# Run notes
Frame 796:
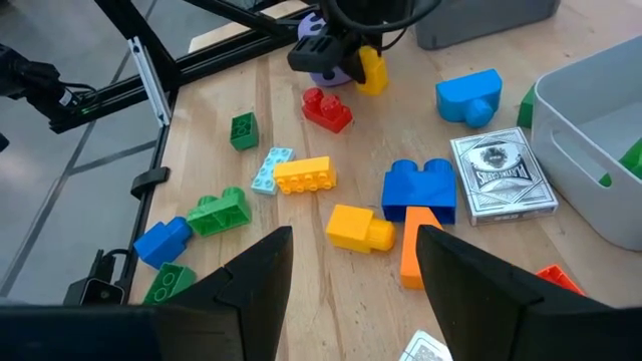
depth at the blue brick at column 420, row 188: 293 millimeters.
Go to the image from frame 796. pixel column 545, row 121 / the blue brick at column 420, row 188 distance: 112 millimeters.
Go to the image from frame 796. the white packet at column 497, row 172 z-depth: 291 millimeters.
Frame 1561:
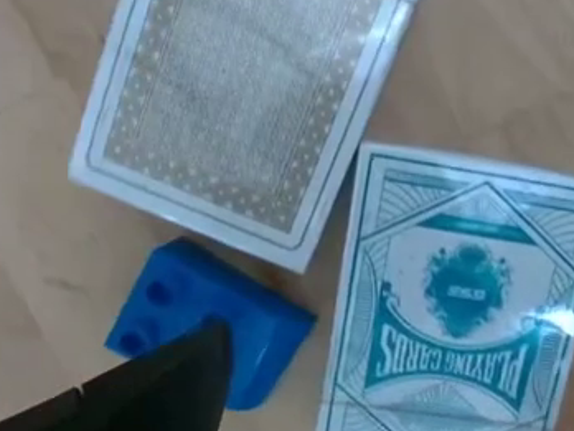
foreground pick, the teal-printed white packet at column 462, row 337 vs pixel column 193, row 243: The teal-printed white packet at column 462, row 337.
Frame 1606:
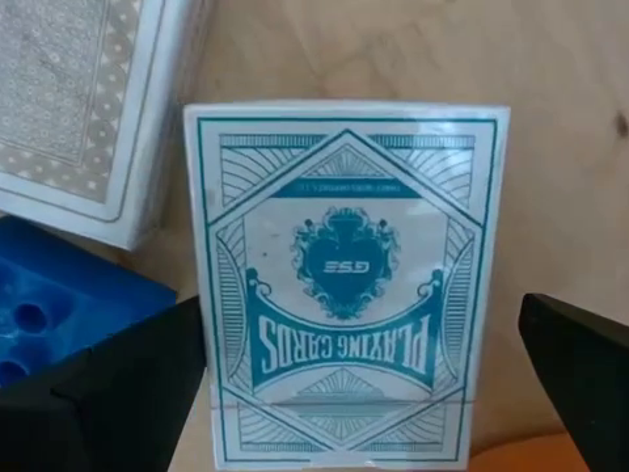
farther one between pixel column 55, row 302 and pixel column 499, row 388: Pixel column 499, row 388.
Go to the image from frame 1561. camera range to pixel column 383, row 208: 133 millimeters.
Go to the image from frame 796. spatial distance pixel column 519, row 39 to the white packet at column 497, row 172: 232 millimeters.
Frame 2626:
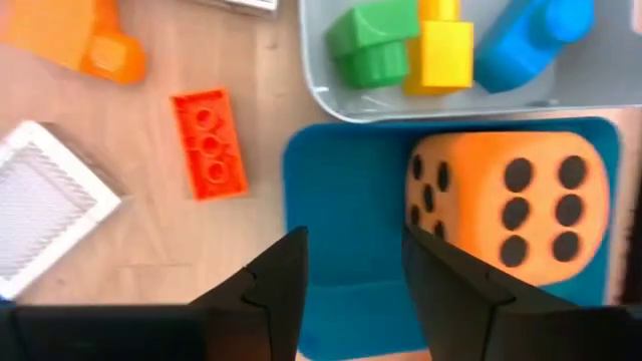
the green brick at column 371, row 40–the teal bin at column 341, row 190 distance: 105 millimeters.
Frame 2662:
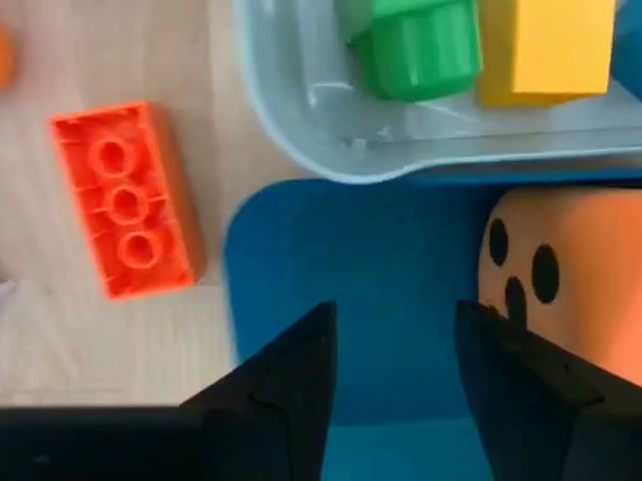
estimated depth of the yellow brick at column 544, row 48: 125 millimeters.
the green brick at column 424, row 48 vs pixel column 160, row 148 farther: Pixel column 160, row 148.
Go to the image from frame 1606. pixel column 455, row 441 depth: 104 millimeters.
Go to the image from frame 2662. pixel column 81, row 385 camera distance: 188 millimeters.
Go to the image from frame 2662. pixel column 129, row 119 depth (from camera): 146 millimeters.
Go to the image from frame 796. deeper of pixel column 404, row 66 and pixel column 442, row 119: Pixel column 404, row 66.
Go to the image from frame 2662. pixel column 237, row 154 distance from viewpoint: 166 millimeters.
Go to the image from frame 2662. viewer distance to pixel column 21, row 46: 159 millimeters.
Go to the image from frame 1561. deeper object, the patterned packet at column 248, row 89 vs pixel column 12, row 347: Pixel column 12, row 347.
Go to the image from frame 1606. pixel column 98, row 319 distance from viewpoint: 100 millimeters.
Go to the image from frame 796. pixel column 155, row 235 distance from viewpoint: 359 millimeters.
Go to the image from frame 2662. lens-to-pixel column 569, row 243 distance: 104 millimeters.
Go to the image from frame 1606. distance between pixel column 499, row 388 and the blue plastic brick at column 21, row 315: 127 millimeters.
